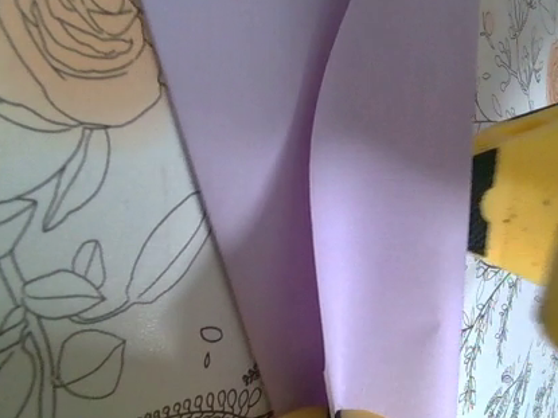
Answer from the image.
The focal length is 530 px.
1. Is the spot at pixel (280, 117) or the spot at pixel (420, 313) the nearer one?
The spot at pixel (280, 117).
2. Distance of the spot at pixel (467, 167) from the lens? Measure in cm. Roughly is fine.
11 cm.
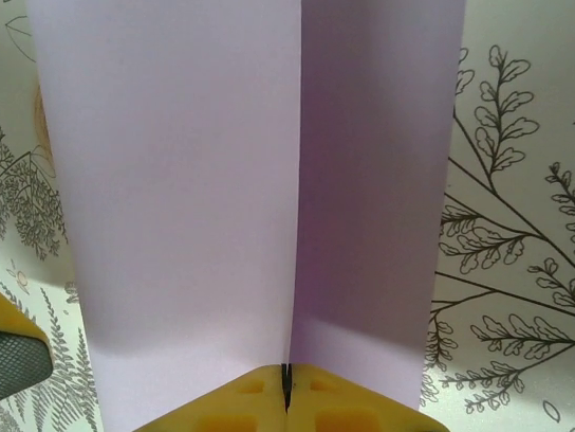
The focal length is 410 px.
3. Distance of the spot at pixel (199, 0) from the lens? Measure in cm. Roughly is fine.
10 cm.
